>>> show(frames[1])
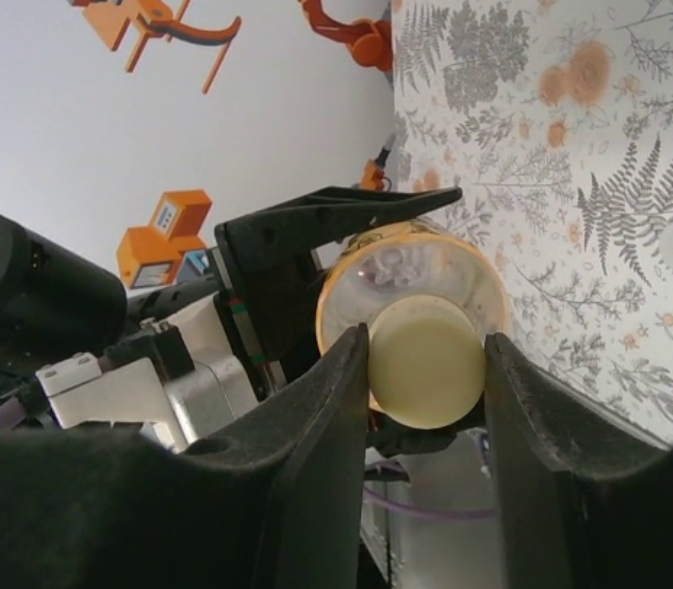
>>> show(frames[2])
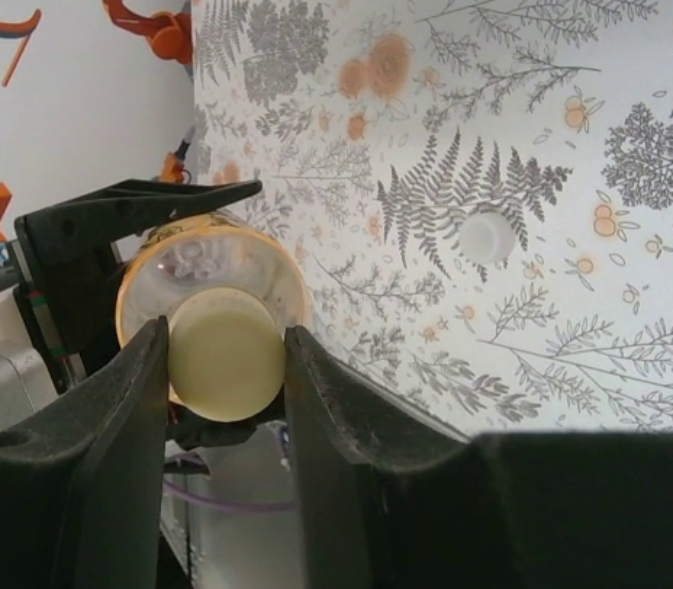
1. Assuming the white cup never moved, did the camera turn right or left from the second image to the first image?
left
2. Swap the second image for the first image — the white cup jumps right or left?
right
